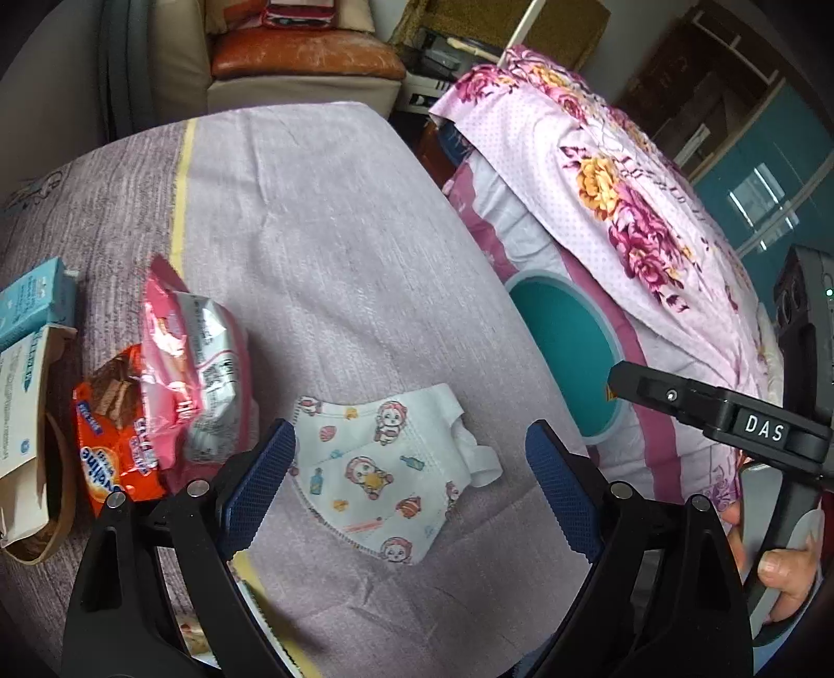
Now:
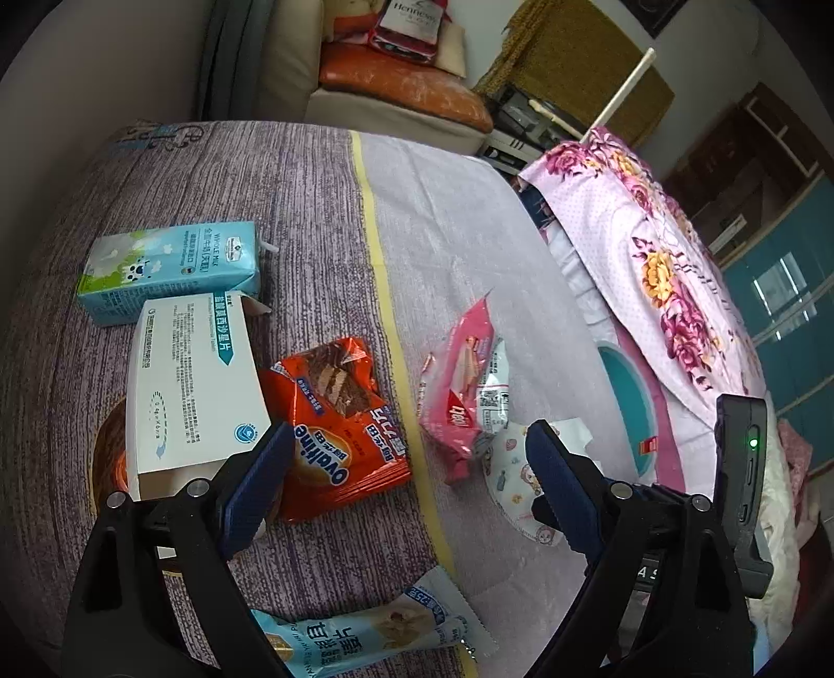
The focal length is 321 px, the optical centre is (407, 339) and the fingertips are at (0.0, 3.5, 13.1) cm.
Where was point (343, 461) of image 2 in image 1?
[113, 477]
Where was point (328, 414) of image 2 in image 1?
[106, 432]
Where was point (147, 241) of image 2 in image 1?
[1, 302]
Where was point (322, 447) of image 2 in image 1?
[103, 465]
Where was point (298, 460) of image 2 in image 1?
[87, 481]
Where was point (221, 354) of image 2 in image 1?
[25, 384]
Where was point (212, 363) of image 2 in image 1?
[20, 394]
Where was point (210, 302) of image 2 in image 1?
[30, 340]
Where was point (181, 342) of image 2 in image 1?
[9, 382]
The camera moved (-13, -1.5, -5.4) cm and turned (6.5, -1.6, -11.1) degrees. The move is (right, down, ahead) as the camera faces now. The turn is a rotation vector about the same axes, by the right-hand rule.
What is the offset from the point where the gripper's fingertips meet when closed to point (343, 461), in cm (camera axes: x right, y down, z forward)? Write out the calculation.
In image 1: (113, 477)
Lens distortion: too large to triangulate
Estimated depth ≈ 14.0 cm
Right of the camera ≈ -3.0 cm
Down from the camera ≈ 5.7 cm
From the fingertips = (right, down, depth) − fingertips = (-3.0, 5.7, 14.0) − (0.0, 3.5, 13.1) = (-3.0, 2.2, 0.9) cm
Between the fingers? no
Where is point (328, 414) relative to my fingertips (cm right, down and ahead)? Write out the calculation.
In image 1: (106, 432)
Lens distortion: too large to triangulate
Estimated depth ≈ 15.4 cm
Right of the camera ≈ -4.0 cm
Down from the camera ≈ 3.7 cm
From the fingertips = (right, down, depth) − fingertips = (-4.0, 3.7, 15.4) − (0.0, 3.5, 13.1) = (-4.0, 0.2, 2.3) cm
Between the fingers? no
